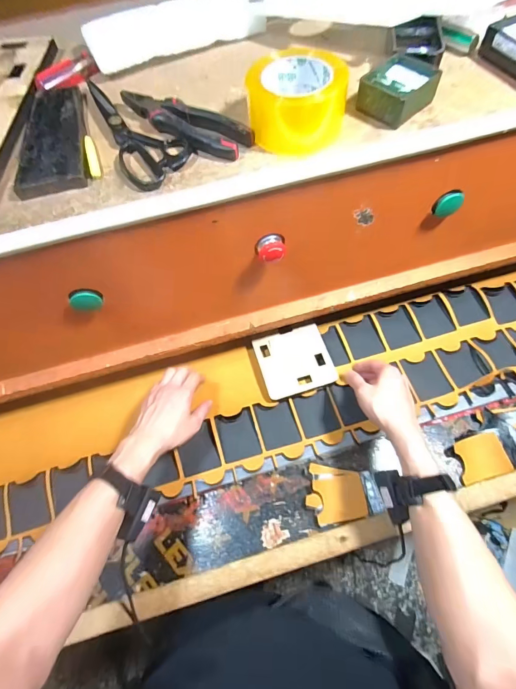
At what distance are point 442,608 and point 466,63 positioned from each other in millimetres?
662

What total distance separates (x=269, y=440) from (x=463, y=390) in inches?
13.97

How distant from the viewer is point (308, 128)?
0.413 meters

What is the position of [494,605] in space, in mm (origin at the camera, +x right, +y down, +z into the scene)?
(231, 255, 352)

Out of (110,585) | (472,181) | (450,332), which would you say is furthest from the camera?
(450,332)

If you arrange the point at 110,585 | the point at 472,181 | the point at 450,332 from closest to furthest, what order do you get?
1. the point at 472,181
2. the point at 110,585
3. the point at 450,332

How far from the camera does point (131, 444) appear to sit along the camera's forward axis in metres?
0.494

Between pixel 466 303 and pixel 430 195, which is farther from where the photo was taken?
pixel 466 303

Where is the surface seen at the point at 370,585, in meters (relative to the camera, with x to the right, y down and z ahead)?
(0.411, 0.877, 1.312)

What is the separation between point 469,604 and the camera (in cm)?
36.0

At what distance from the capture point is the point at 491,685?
316 millimetres

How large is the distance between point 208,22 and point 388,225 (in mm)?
422

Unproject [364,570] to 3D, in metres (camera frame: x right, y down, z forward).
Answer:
(0.396, 0.837, 1.336)

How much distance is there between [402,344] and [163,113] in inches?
21.45

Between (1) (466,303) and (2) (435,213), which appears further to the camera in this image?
(1) (466,303)

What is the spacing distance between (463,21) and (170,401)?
686 mm

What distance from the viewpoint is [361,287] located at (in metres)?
0.628

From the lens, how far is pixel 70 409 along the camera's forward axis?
74.8cm

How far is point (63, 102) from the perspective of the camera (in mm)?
487

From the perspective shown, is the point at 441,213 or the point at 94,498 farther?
the point at 441,213

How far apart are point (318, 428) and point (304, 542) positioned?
17.6 centimetres

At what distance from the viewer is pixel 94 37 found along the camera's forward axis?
529mm

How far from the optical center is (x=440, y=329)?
697 mm
